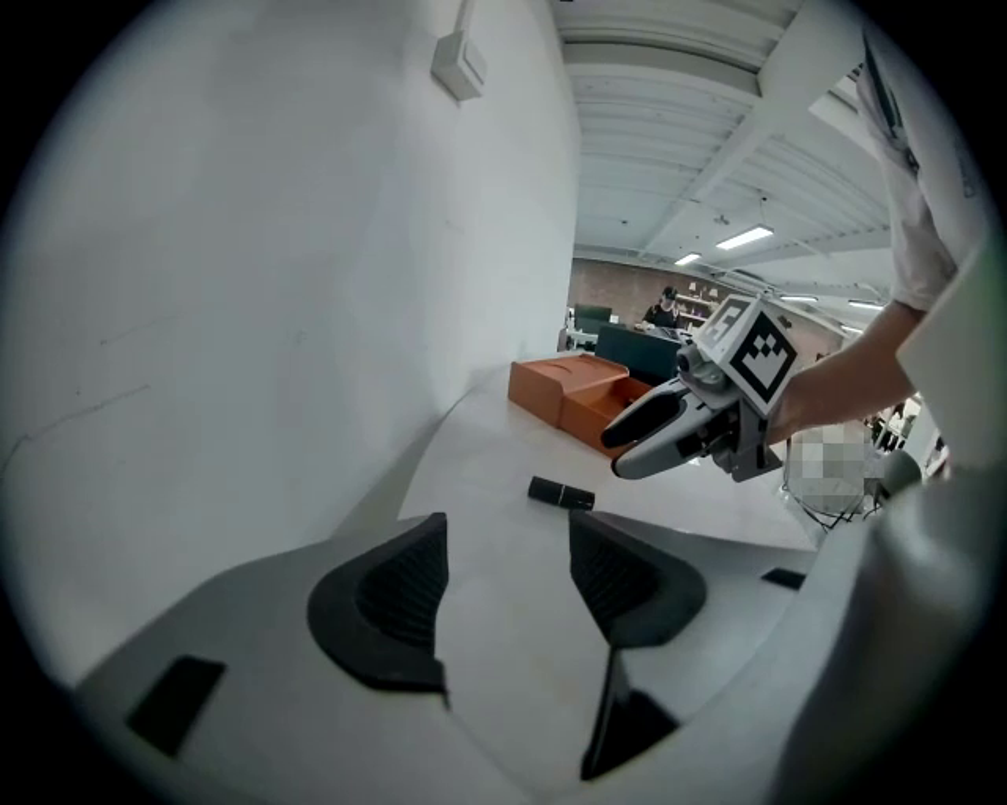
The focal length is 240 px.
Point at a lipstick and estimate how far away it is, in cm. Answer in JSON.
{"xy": [559, 496], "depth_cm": 24.0}
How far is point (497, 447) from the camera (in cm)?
33.8
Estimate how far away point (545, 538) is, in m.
0.208
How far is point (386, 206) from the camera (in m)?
0.200
